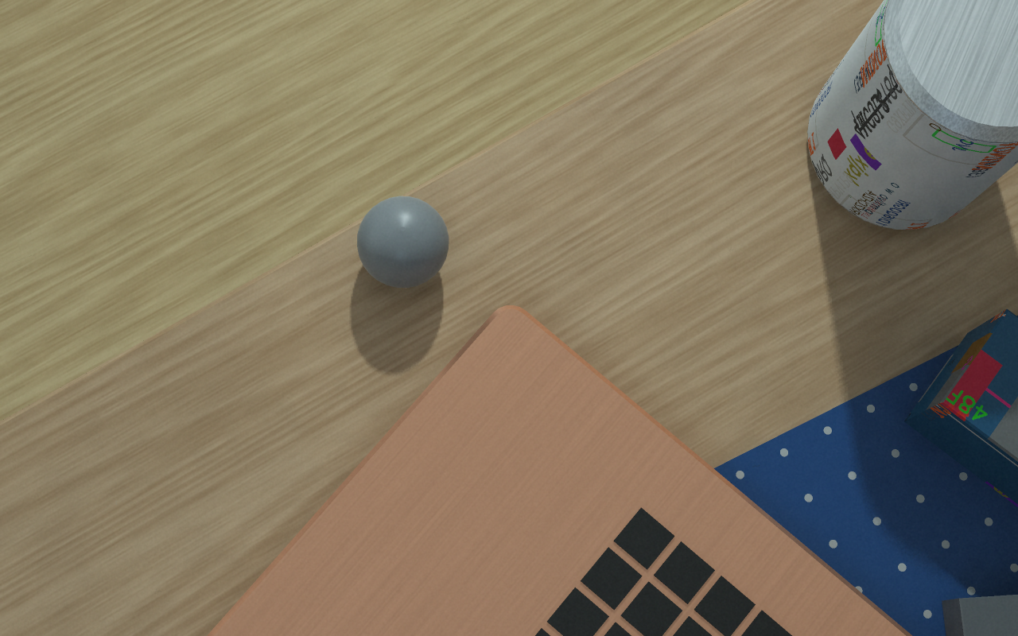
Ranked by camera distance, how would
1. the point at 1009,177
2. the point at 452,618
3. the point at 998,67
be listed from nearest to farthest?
the point at 998,67
the point at 452,618
the point at 1009,177

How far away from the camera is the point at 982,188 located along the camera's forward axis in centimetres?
56.6

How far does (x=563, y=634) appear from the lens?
0.55 m

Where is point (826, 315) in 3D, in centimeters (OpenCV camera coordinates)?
(12.4, -0.1, 60.0)

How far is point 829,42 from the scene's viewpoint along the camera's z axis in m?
0.63

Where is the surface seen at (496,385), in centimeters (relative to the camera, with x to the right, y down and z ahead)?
(-0.5, 2.5, 57.1)

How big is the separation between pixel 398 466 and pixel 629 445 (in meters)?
0.09

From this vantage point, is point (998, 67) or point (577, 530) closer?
point (998, 67)

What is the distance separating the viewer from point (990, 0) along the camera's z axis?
514 mm

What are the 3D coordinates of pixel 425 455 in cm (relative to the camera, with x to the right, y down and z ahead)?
(-3.1, 5.0, 56.4)

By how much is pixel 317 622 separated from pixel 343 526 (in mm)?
35

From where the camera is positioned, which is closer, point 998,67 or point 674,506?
point 998,67

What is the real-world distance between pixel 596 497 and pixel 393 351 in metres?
0.10

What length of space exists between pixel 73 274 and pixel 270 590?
881mm

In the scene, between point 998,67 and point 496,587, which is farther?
point 496,587

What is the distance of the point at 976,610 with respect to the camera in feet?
1.82

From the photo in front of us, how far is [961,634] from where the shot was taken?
0.56 metres

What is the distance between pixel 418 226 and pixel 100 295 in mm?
865

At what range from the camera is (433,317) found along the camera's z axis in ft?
1.93

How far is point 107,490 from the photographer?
1.860 feet

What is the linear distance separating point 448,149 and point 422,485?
0.88 m

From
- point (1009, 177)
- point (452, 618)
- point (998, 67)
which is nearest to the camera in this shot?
point (998, 67)

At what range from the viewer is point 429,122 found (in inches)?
55.86
